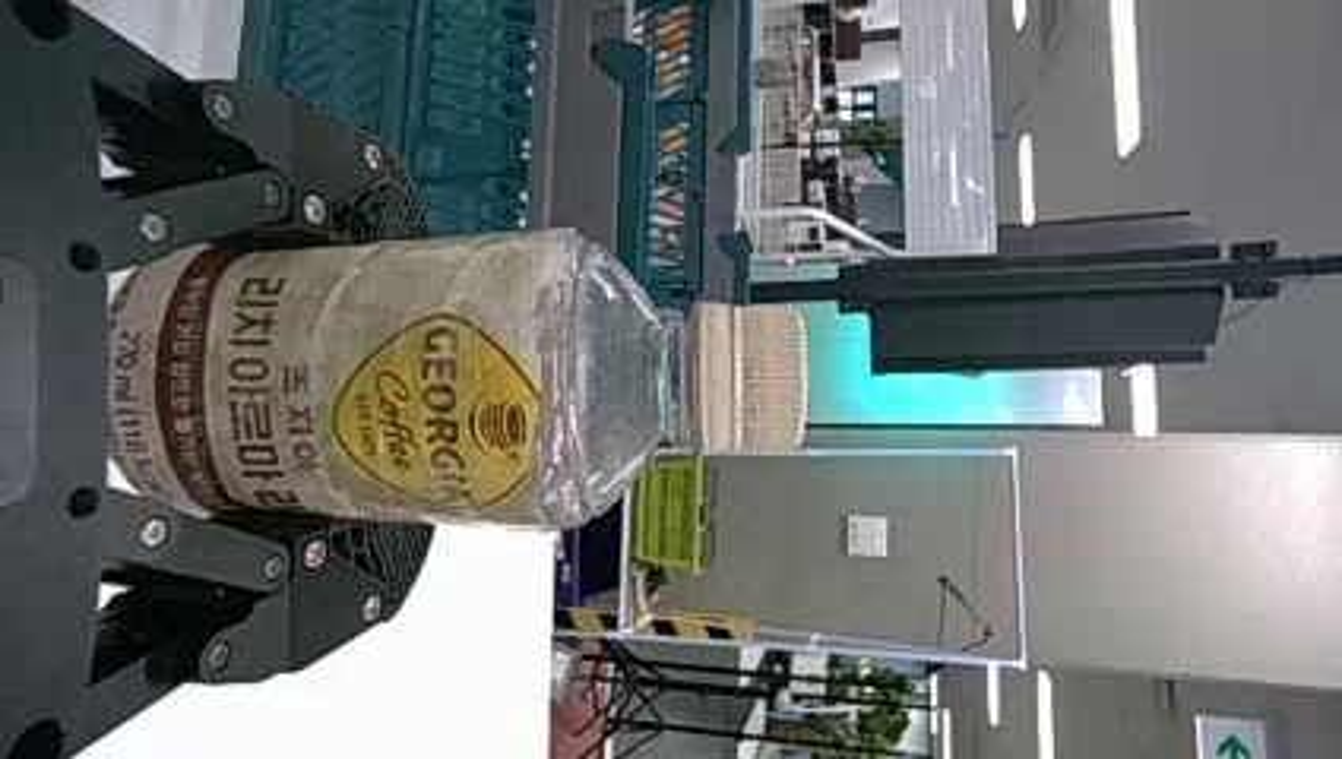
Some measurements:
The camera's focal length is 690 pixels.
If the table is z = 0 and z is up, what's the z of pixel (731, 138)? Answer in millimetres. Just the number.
213

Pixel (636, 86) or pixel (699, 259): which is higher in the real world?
pixel (636, 86)

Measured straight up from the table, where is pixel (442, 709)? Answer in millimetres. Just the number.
0

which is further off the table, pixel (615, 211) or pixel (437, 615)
pixel (615, 211)

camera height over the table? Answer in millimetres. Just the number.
338

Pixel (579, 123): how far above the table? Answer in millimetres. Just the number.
200

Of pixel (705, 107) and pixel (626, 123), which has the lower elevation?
pixel (705, 107)

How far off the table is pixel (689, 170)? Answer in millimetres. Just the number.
176

